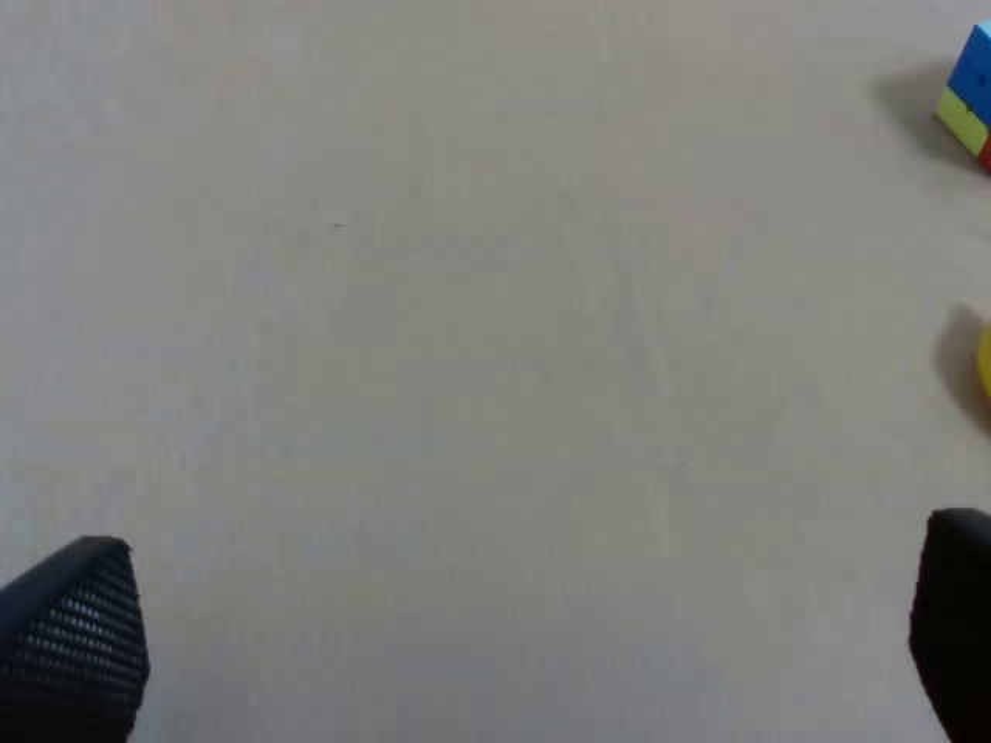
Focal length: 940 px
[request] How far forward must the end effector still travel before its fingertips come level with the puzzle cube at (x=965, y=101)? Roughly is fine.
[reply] 0.38 m
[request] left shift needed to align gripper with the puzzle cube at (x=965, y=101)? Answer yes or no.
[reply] no
